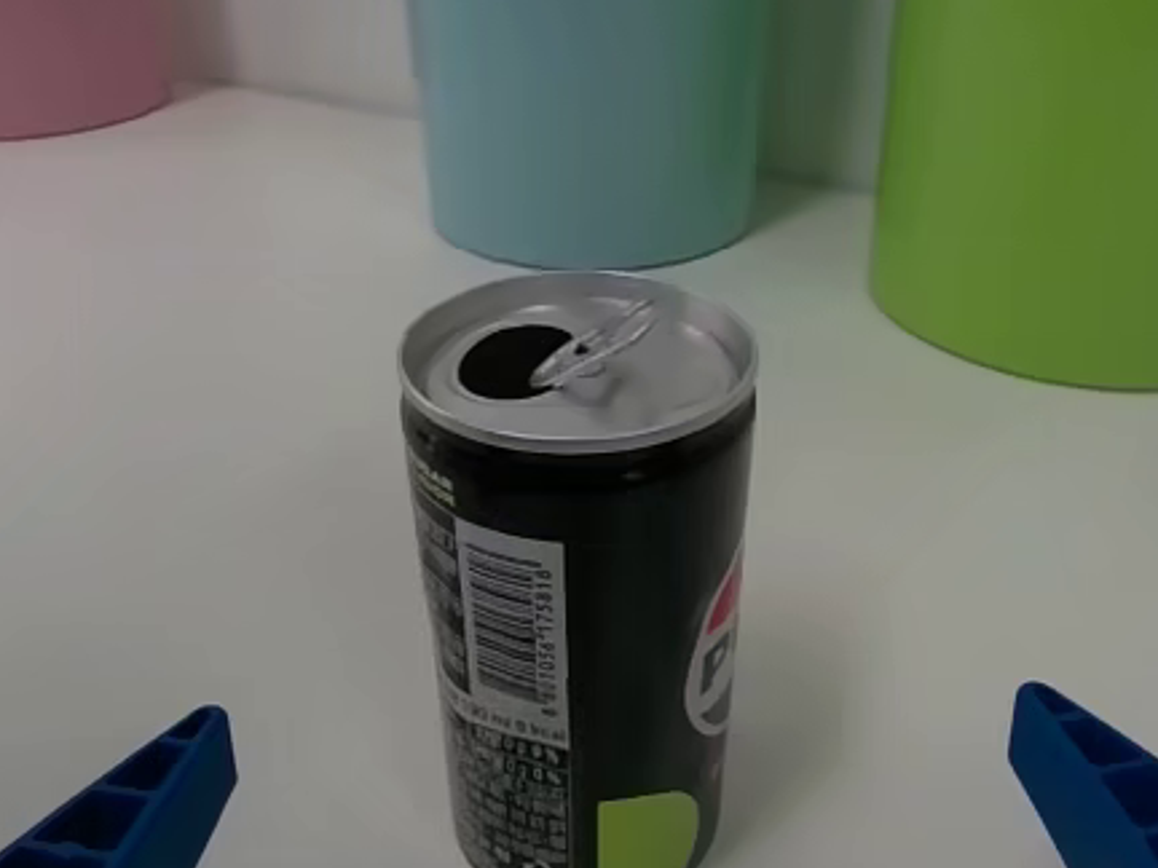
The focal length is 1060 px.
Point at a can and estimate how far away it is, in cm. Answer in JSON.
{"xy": [577, 596], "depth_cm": 14.3}
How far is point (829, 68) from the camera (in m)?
0.49
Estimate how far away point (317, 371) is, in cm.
36.0
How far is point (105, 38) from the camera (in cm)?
58.8
